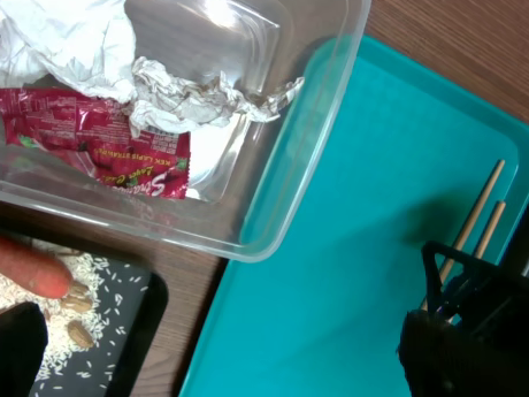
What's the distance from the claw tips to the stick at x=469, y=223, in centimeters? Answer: 40.6
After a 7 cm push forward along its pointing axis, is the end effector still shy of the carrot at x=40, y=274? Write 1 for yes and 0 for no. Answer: 1
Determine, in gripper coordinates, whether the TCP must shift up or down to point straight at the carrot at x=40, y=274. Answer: down
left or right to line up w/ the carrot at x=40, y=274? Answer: left
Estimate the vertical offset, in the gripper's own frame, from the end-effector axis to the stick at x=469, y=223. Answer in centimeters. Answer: 13.6 down
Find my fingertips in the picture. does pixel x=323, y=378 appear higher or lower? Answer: lower
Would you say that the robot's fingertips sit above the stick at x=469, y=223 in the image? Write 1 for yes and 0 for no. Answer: 0
